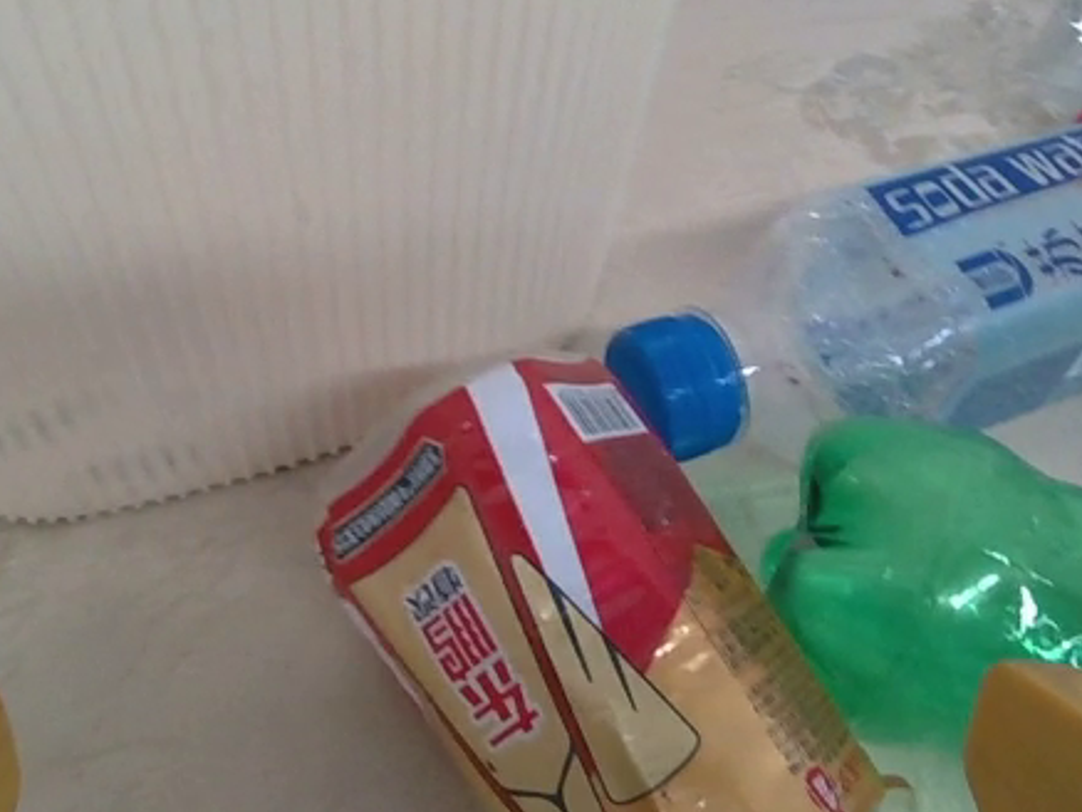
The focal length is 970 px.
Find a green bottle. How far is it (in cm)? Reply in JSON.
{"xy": [979, 578], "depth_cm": 16.1}
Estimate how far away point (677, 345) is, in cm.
20.7
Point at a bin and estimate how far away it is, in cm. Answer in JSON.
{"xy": [184, 117], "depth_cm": 14.7}
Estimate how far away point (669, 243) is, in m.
0.29
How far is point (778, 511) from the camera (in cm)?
22.8
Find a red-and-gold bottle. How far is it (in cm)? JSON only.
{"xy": [595, 691], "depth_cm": 14.2}
